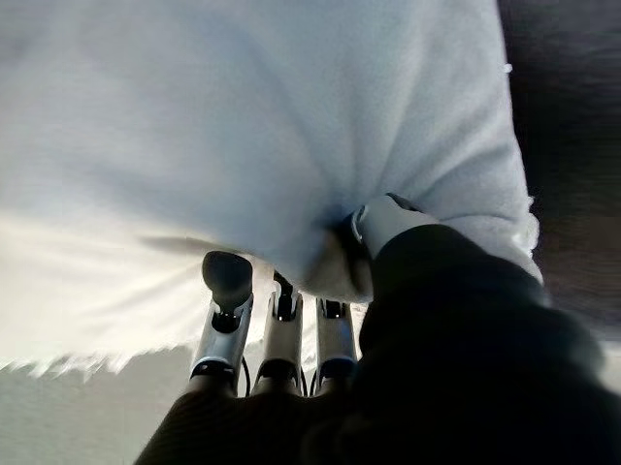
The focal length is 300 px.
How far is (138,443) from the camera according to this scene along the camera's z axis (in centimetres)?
40.8
